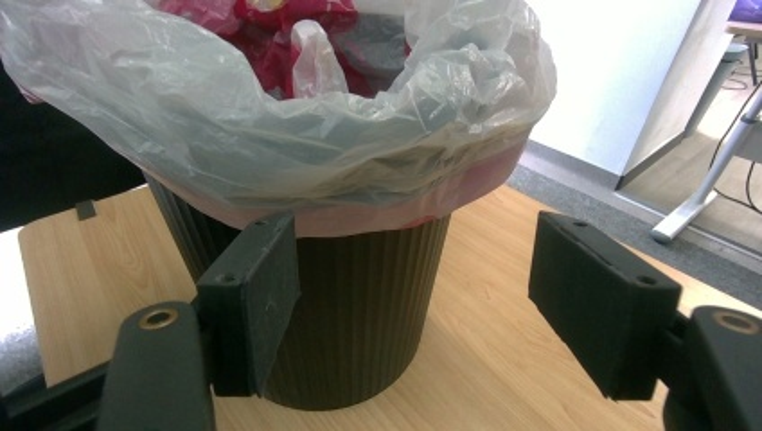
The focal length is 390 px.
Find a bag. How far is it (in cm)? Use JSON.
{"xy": [331, 176], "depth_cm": 15.6}
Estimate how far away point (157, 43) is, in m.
0.149
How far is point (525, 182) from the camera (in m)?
1.777
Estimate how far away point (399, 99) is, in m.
0.145
